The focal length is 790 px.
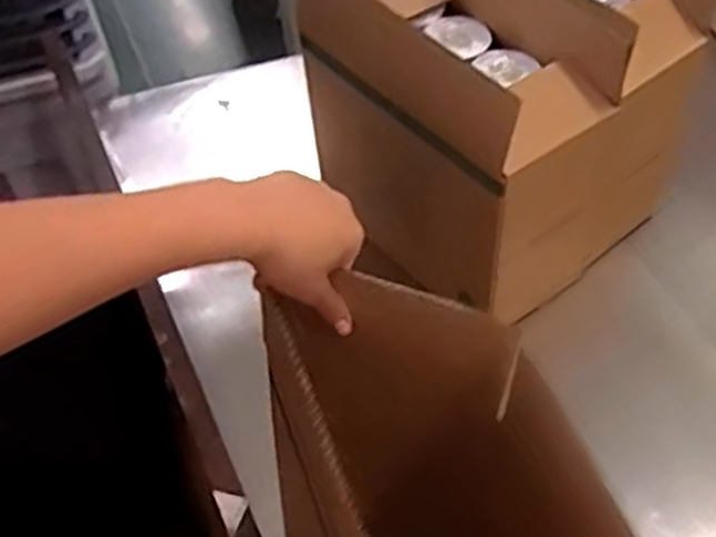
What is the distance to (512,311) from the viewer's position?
1.15 meters

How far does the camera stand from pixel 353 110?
116.2 cm

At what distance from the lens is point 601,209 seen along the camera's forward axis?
1.12 metres

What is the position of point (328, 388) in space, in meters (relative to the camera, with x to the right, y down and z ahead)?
(-0.027, 0.117, 0.770)

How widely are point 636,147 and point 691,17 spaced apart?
17.4cm

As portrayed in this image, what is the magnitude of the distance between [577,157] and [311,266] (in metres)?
0.57

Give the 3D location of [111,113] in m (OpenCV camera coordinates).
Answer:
(-0.446, -0.277, 1.634)

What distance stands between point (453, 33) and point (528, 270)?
330 millimetres

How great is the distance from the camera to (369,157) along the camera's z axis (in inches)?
46.84

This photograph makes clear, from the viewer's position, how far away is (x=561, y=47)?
1.01 m

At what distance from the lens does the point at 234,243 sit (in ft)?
1.59

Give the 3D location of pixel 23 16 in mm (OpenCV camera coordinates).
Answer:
(-570, -428, 1590)

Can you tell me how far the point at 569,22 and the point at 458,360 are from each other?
1.969 ft

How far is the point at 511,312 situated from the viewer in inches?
44.96

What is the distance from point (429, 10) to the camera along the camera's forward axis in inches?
44.78

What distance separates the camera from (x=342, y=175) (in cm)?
123.0
